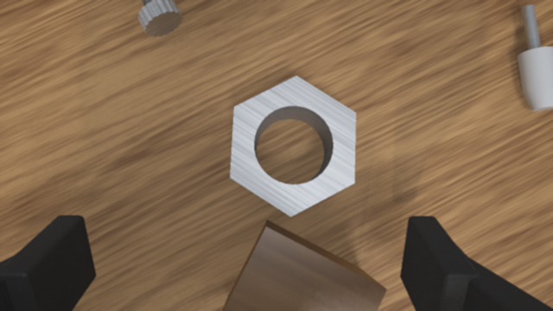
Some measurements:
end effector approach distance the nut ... 2.3 centimetres
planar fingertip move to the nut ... right 2.0 centimetres / up 3.6 centimetres
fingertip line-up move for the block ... right 1.6 centimetres / down 0.1 centimetres
